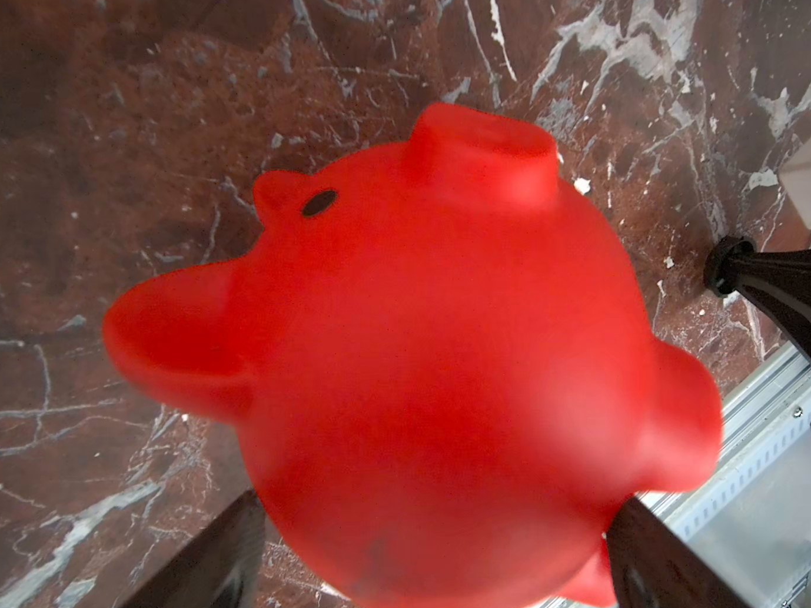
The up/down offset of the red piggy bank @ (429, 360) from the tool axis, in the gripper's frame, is 47 mm up.
